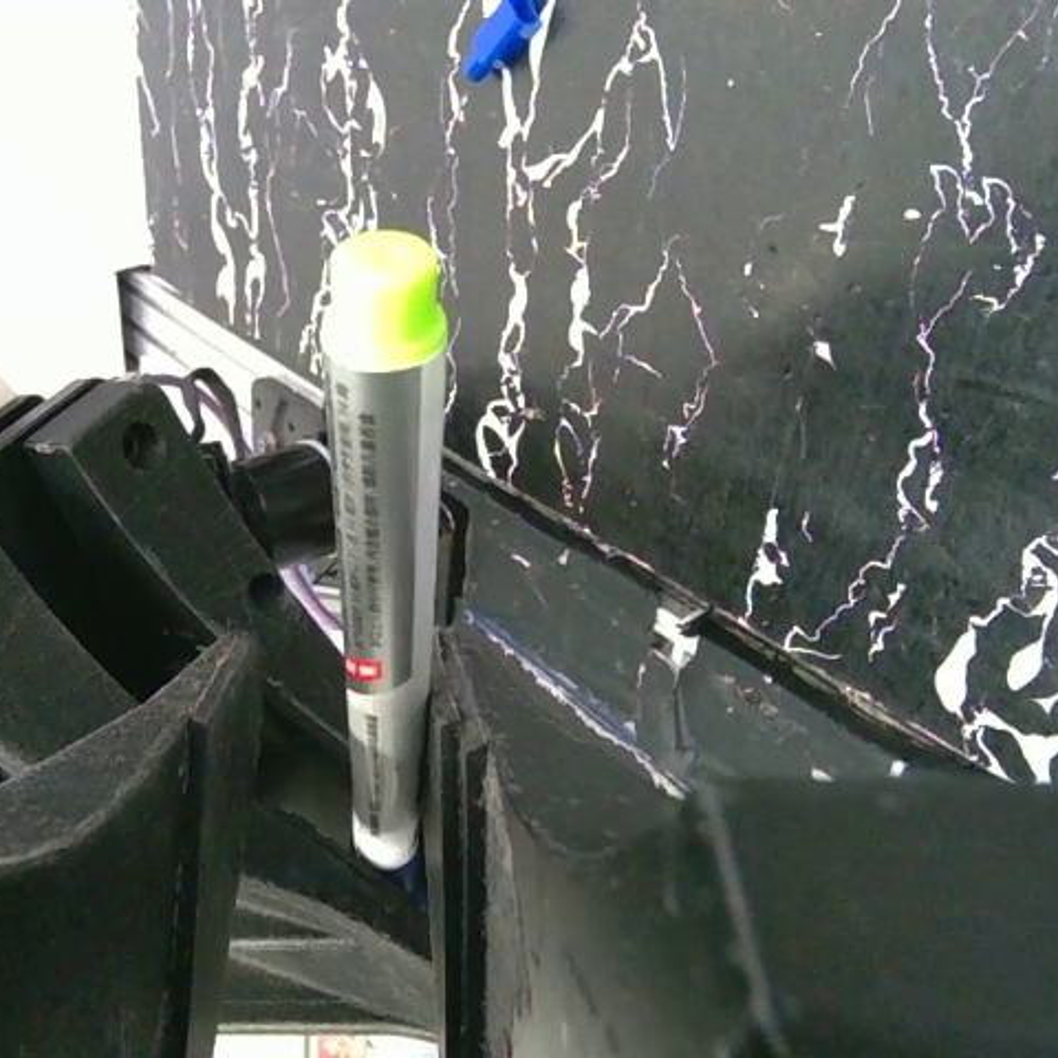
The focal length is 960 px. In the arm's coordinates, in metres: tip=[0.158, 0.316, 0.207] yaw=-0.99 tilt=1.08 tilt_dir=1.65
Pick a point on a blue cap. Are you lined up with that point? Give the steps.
Blue cap: pixel (483, 56)
Spot straight below the gripper: (982, 436)
Gap right in the picture ≈ -0.191 m
Gap up in the picture ≈ 0.090 m
Picture right, in the arm's axes = (cos(yaw), sin(yaw)) = (cos(-0.99), sin(-0.99)) = (0.549, -0.836)
Picture up, in the arm's axes = (-sin(yaw), cos(yaw)) = (0.836, 0.549)
Move = gap right × picture right + gap up × picture up = -0.191 × (0.549, -0.836) + 0.090 × (0.836, 0.549) = (-0.030, 0.209) m
New position = tip + move = (0.158, 0.316) + (-0.030, 0.209) = (0.128, 0.525) m
Length of the move = √((-0.030)² + 0.209²) = 0.211 m
Lined up (within 0.02 m)? 0.211 ≥ 0.02, so no
